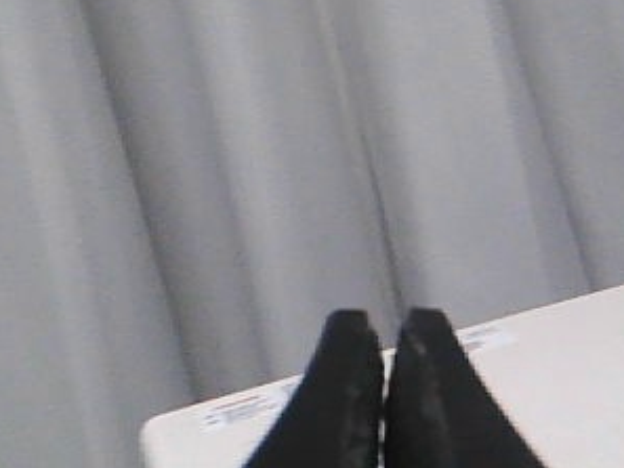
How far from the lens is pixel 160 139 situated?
0.662m

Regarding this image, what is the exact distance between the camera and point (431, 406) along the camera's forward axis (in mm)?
91

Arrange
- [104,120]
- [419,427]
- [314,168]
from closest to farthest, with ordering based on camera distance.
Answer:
[419,427] → [104,120] → [314,168]

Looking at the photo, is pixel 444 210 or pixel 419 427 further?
pixel 444 210

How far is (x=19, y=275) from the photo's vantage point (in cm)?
63.7

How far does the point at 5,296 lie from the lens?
0.638 m

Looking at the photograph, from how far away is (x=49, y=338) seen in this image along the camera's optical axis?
2.115 feet

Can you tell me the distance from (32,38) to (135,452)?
0.244 meters

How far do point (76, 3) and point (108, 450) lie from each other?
25.8cm

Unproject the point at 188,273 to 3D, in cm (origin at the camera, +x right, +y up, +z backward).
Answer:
(-7.9, -2.4, -67.8)

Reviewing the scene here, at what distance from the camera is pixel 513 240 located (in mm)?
690

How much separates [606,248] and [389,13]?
244 mm

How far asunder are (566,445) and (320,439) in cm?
32.5

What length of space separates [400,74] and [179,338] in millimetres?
217

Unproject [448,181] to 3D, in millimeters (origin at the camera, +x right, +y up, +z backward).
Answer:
(90, 34, -682)

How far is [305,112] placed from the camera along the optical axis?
2.178 ft

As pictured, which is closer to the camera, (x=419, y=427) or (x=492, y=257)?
(x=419, y=427)

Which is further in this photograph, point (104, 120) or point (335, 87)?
point (335, 87)

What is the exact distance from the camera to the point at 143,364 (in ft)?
2.067

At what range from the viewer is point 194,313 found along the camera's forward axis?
0.683 m

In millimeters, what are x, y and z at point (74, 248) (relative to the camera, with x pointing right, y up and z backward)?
(-132, -7, -600)

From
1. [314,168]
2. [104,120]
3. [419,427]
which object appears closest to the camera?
[419,427]

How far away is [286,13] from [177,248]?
0.542 feet
